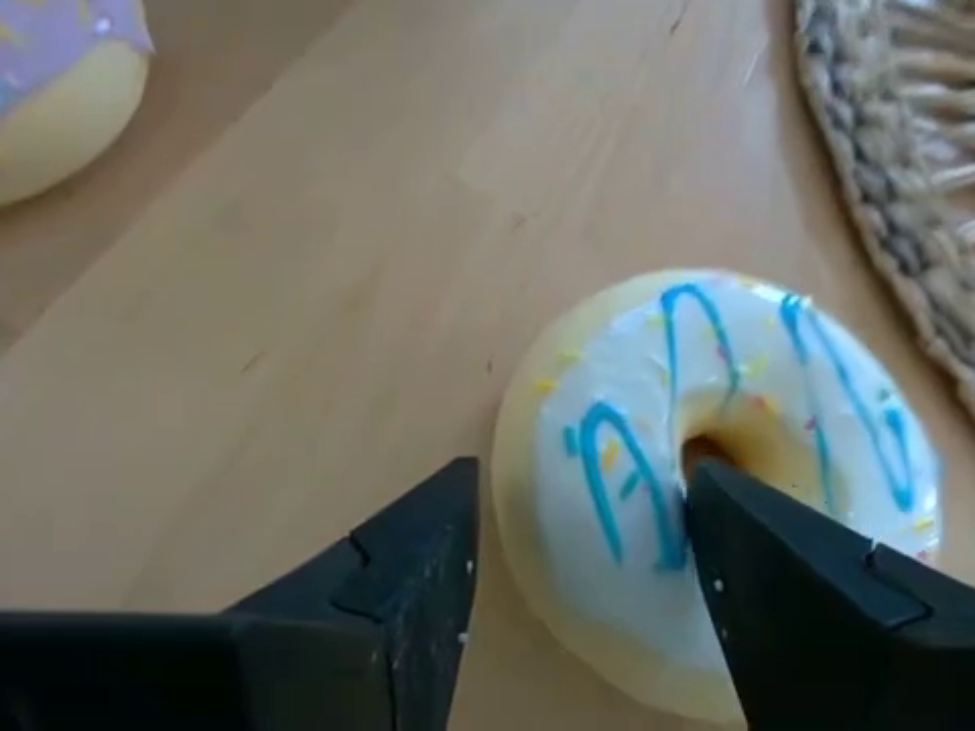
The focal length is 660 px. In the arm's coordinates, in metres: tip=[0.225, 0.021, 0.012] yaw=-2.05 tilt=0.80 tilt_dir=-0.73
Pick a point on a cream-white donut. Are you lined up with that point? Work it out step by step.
Cream-white donut: pixel (642, 386)
Spot straight below the gripper: (565, 485)
Error right in the image ≈ 0.013 m
Error up in the image ≈ 0.017 m
Image right, in the arm's axes = (cos(yaw), sin(yaw)) = (cos(-2.05), sin(-2.05)) = (-0.461, -0.887)
Image up, in the arm's axes = (-sin(yaw), cos(yaw)) = (0.887, -0.461)
Move = error right * image right + error up * image up = 0.013 * (-0.461, -0.887) + 0.017 * (0.887, -0.461) = (0.009, -0.019) m
Target = tip + move = (0.225, 0.021) + (0.009, -0.019) = (0.234, 0.002) m
Distance to move = sqrt(0.009^2 + (-0.019)^2) = 0.021 m
Lined up (within 0.02 m)? 0.021 >= 0.02, so no
